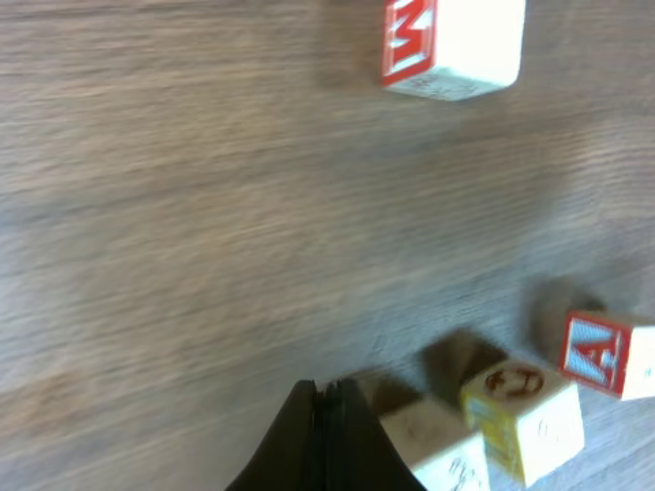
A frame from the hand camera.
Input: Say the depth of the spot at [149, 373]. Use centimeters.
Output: 12.9 cm.
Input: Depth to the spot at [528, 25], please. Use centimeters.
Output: 17.0 cm.
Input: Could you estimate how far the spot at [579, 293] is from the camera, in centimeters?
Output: 19.8 cm.
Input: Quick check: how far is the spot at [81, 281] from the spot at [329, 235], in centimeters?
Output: 7.4 cm.
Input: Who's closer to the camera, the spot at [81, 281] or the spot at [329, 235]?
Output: The spot at [81, 281].
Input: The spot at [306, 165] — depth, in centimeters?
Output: 14.1 cm.
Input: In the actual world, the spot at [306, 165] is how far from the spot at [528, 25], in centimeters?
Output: 10.8 cm.
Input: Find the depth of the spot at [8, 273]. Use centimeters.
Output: 11.3 cm.
